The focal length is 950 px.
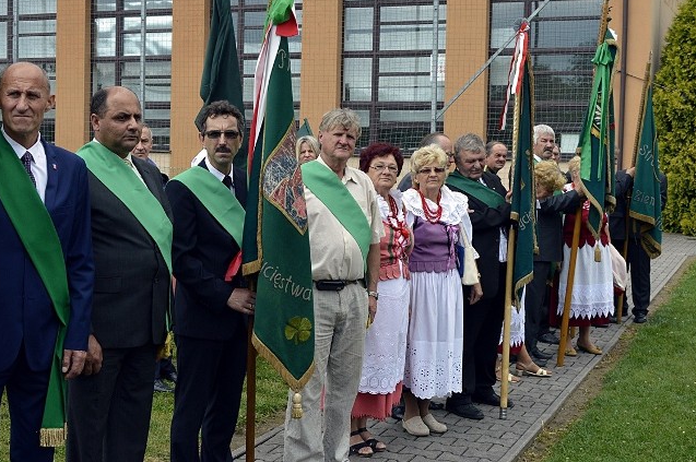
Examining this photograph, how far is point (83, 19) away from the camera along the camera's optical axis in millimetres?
20518

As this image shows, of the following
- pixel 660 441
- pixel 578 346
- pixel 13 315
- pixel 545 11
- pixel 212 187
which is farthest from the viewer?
pixel 545 11

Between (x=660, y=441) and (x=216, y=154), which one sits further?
(x=660, y=441)

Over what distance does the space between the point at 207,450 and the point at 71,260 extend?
1.67m

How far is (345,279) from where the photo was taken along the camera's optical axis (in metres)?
5.58

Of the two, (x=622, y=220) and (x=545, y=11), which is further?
(x=545, y=11)

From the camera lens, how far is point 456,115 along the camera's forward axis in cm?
1922

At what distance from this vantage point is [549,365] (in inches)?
368

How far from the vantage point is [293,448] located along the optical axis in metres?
5.67

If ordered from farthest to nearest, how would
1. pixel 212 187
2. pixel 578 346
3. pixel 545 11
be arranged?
pixel 545 11 > pixel 578 346 > pixel 212 187

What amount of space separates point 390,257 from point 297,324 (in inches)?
64.8

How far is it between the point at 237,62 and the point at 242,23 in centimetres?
1433

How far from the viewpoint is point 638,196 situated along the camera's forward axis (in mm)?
10961

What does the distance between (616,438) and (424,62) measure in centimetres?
1321

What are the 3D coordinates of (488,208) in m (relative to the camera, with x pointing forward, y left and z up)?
(7.51, -1.11, 0.18)

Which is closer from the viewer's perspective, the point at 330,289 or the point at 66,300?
the point at 66,300

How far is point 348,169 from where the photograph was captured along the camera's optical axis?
5.80m

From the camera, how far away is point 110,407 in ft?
14.8

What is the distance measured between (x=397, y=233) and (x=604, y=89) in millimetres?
4090

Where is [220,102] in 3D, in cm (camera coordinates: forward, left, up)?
(502, 67, 68)

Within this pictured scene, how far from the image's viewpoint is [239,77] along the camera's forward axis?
6.05 m

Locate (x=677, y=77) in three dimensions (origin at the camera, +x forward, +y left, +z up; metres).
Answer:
(21.35, -7.45, 3.48)

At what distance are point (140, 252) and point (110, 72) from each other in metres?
17.2
